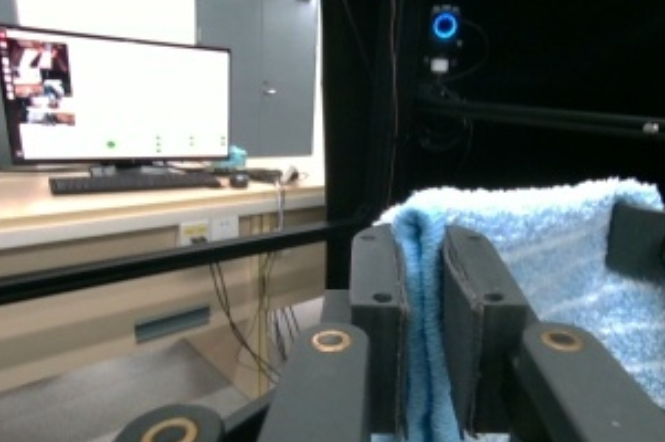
Q1. Suppose the image is cut down the middle and the two halves trade places. Would the part of the keyboard at [124, 182] then sit in the right-hand half?
A) yes
B) no
A1. A

Q2. To centre the monitor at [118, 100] by extending the frame, which side should I extend, left or right?
A) left
B) right
A2. A

